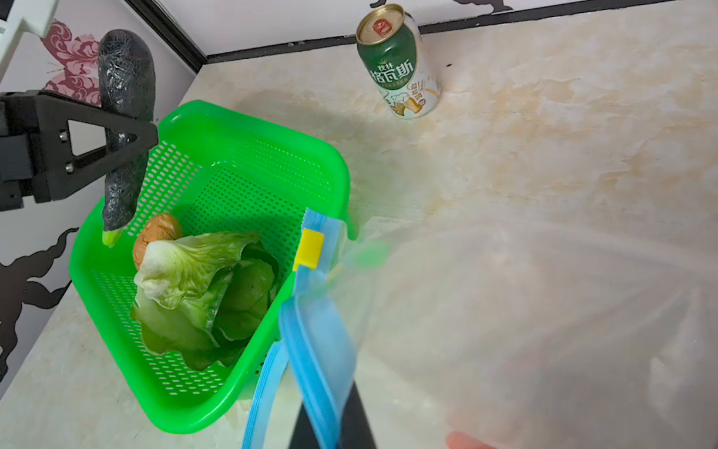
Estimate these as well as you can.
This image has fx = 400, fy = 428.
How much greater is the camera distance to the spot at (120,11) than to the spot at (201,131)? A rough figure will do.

Depth difference is 5 inches.

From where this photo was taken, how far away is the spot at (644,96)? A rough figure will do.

14 inches.

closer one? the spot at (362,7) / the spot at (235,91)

The spot at (362,7) is closer.

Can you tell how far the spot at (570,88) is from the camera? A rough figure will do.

Around 16 inches.

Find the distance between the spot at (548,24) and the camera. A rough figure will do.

That's 17 inches.

